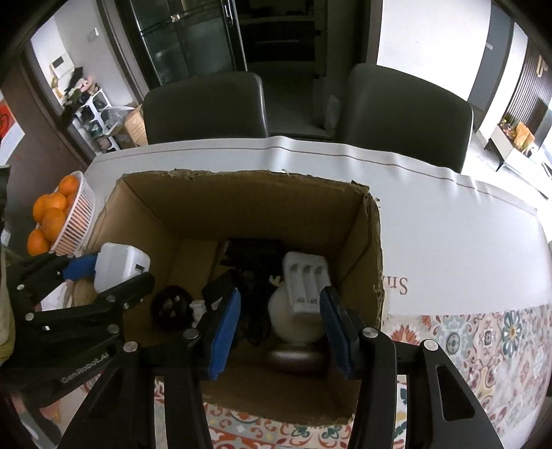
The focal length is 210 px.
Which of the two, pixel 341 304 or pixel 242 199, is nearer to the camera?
pixel 341 304

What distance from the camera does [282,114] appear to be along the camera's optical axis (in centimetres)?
156.4

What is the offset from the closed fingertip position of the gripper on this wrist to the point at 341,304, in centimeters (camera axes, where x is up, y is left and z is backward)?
(0.5, -2.8, 3.4)

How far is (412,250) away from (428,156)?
0.36m

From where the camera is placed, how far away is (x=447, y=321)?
21.3cm

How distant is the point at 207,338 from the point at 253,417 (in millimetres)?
214

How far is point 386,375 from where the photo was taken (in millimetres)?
49

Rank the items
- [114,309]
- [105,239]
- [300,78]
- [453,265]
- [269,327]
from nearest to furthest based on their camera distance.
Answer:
1. [114,309]
2. [105,239]
3. [269,327]
4. [453,265]
5. [300,78]

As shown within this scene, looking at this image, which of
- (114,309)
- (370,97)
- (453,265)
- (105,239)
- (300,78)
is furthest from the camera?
(300,78)

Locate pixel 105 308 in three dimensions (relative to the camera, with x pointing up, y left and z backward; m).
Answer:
(-0.040, 0.099, -0.086)

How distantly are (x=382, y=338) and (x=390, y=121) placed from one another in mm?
553

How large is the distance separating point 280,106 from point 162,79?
1.03 meters

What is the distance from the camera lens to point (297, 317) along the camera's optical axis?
0.20 meters

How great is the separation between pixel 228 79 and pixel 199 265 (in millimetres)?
378

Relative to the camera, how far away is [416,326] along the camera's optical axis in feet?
0.72

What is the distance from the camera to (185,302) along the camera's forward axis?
0.23m

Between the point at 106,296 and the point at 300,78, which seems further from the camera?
the point at 300,78

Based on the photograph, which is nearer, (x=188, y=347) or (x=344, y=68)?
(x=188, y=347)

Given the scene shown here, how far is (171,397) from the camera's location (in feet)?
0.14

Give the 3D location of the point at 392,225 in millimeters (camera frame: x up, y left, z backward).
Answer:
(18, -168, -286)

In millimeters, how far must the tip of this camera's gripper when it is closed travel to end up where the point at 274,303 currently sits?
89

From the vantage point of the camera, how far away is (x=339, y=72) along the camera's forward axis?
983 mm

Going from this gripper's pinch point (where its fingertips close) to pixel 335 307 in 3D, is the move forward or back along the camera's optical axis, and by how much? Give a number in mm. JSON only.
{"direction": "back", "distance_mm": 36}

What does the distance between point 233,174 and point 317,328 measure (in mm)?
164

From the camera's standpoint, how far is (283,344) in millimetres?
199

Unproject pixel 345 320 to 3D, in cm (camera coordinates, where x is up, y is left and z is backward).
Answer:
(-3.5, -2.8, -8.3)

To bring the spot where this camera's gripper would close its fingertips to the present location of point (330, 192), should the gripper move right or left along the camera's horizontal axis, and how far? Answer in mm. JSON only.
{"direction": "right", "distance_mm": 34}
